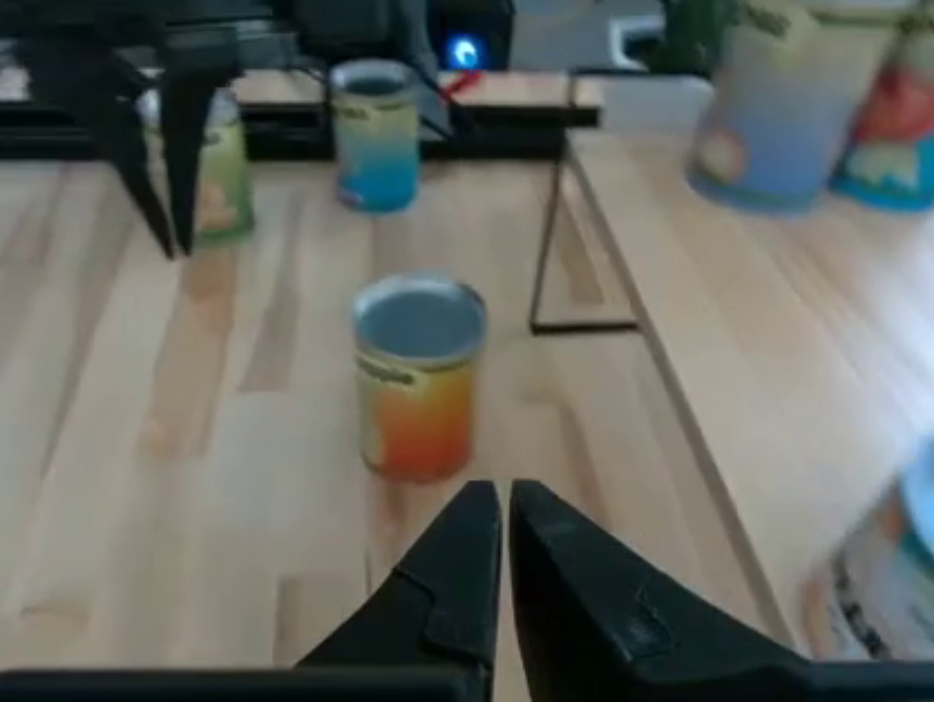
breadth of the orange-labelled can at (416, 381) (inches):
2.3
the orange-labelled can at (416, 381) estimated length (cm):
11.0
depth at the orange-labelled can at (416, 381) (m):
0.346
